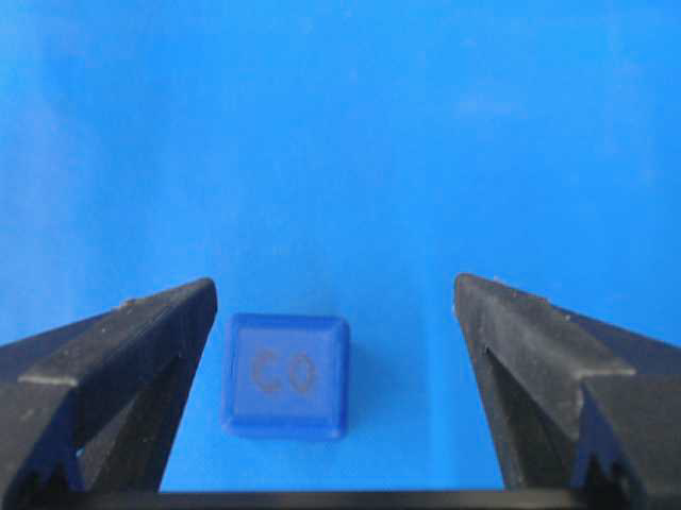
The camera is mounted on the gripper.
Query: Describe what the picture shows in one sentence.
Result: A dark-blue block with faint lettering on its top sits on a bright blue surface between two black gripper fingers.
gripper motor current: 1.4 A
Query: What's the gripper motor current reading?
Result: The gripper motor current is 1.4 A.
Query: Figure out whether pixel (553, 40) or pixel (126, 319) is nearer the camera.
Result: pixel (126, 319)
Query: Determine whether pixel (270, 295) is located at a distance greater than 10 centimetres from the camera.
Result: yes
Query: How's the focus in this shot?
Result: Soft, a bit blurry.
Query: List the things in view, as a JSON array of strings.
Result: ["dark-blue block", "blue surface", "left gripper finger", "right gripper finger"]
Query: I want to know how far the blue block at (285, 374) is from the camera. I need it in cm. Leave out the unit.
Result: 22.2
